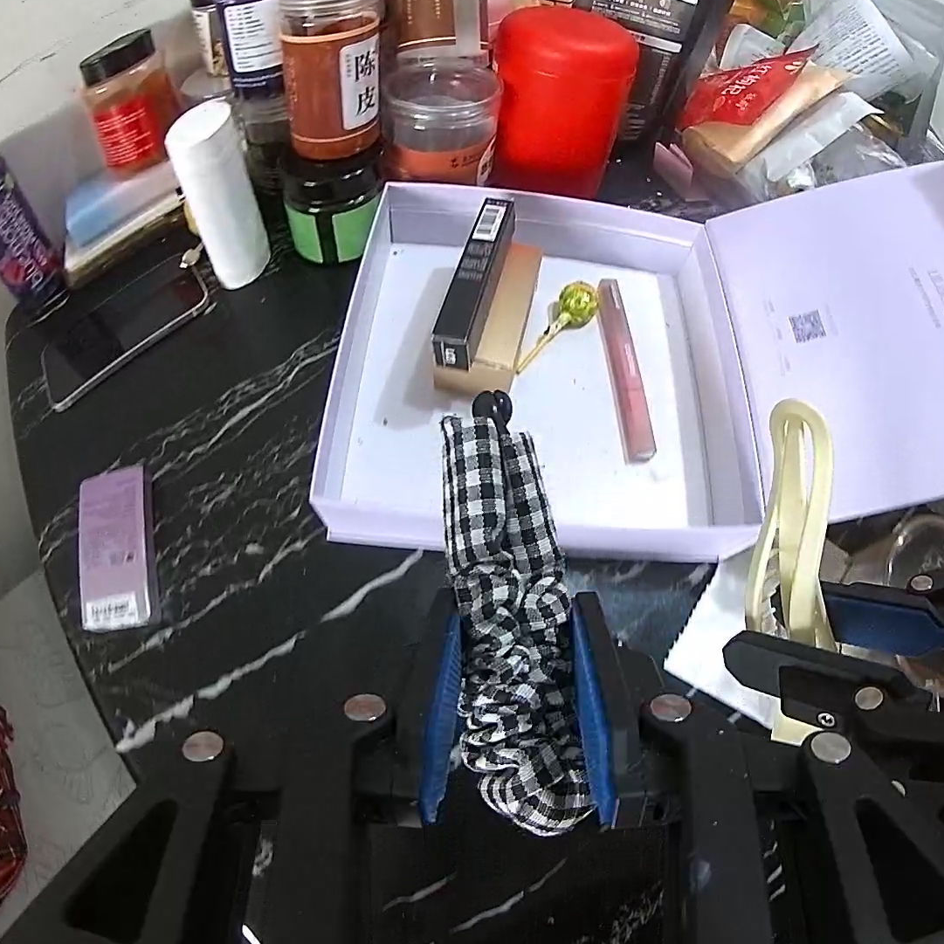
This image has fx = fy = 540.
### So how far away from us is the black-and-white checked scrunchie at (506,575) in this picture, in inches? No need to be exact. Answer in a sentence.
The black-and-white checked scrunchie at (506,575) is at a depth of 4 in.

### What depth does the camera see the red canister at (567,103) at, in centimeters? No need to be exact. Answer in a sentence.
In camera coordinates, the red canister at (567,103) has a depth of 30 cm.

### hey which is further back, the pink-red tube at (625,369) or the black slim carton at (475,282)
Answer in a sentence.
Checking the pink-red tube at (625,369) against the black slim carton at (475,282), the farther from the camera turns out to be the pink-red tube.

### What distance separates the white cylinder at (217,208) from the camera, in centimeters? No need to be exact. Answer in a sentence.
The camera is separated from the white cylinder at (217,208) by 27 cm.

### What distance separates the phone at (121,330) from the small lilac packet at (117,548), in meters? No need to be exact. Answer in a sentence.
In the real scene, the phone at (121,330) and the small lilac packet at (117,548) are separated by 0.17 m, point to point.

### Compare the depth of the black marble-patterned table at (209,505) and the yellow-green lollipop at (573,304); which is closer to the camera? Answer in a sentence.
Depth-wise, of the black marble-patterned table at (209,505) and the yellow-green lollipop at (573,304), the nearer is the black marble-patterned table.

